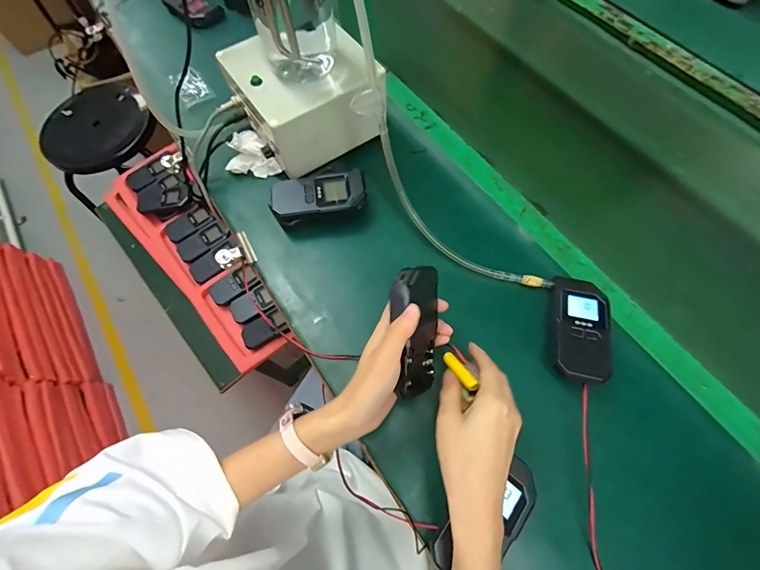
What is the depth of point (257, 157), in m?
0.475
